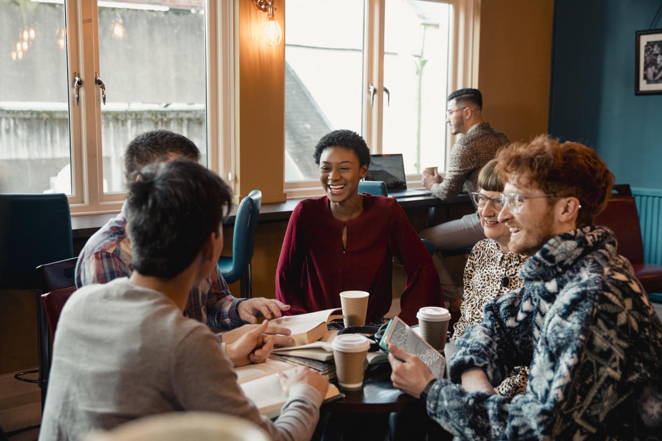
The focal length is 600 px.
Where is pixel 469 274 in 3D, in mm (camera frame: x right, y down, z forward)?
(504, 195, 2203)

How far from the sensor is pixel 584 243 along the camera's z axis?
1.23 m

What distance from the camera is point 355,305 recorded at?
1.73 metres

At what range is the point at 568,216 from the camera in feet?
4.39

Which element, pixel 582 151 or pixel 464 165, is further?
pixel 464 165

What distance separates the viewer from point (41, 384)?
7.91 ft

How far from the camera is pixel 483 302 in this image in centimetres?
202

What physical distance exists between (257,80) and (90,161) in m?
1.05

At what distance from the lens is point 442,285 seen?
412cm

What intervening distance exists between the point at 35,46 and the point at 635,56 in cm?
416

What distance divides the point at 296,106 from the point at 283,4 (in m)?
0.66

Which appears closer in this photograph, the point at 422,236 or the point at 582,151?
the point at 582,151

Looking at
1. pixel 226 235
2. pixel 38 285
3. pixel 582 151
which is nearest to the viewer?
pixel 582 151

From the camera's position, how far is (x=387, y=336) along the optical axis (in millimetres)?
1477

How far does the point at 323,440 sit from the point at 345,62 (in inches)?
119

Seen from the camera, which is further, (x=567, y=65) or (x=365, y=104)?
(x=567, y=65)

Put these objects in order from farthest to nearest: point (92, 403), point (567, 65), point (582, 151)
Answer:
point (567, 65) → point (582, 151) → point (92, 403)

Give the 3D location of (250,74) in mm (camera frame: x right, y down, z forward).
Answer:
(-473, -859, 3566)

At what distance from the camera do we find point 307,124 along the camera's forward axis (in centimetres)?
409

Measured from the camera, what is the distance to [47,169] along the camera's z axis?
319cm

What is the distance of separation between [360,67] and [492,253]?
252 centimetres

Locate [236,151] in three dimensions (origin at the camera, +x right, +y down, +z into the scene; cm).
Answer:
(-56, -41, 362)

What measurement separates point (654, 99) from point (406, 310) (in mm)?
3368
